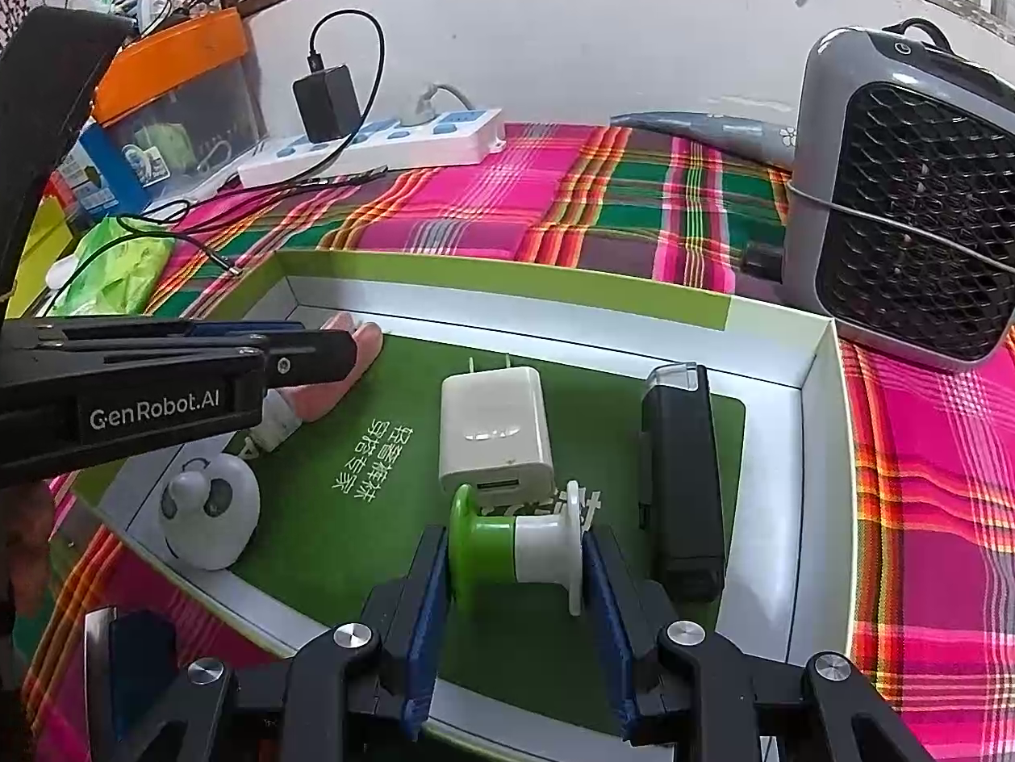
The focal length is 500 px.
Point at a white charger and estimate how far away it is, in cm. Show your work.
Position in the image: (495, 444)
Opposite edges: (440, 445), (547, 431)
Size in pixels = sqrt((547 - 440)^2 + (445 - 431)^2) = 108 px
True size ≈ 3.1 cm
Distance = focal length * true size / size in pixels = 500 * 3.1 / 108 = 14.4 cm
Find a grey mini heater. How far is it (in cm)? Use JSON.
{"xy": [921, 258], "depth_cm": 13.1}
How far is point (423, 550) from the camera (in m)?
0.107
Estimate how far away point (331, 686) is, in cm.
6.4
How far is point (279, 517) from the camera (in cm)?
15.5
